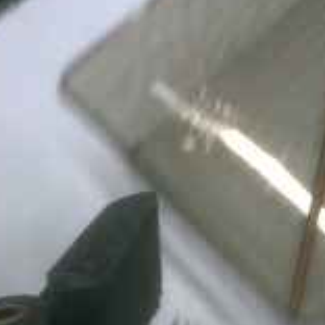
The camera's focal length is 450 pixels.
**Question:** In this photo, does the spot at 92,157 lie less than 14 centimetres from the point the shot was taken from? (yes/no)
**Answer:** No

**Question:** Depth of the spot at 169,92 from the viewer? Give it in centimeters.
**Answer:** 26.7 centimetres

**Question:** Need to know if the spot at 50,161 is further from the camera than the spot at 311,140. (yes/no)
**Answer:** Yes

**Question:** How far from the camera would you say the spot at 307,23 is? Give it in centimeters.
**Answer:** 27.8 centimetres

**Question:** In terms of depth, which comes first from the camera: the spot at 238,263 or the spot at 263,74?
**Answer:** The spot at 238,263

